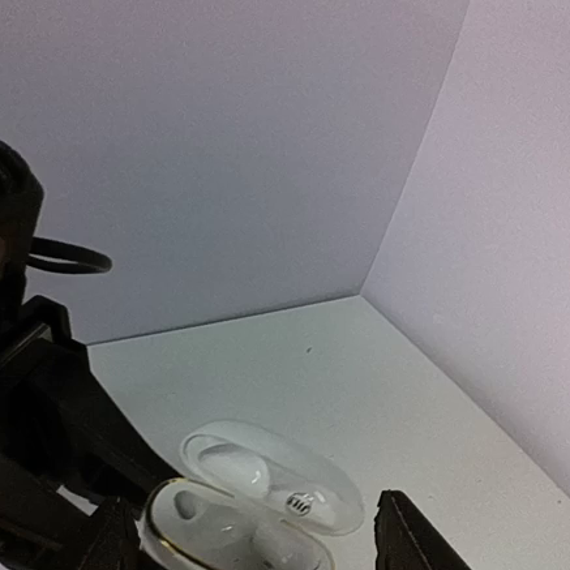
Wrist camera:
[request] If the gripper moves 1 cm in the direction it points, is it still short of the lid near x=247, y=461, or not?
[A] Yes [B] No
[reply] [A]
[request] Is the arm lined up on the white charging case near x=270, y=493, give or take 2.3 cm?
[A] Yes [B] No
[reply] [A]
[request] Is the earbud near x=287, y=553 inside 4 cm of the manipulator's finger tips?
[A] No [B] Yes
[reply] [B]
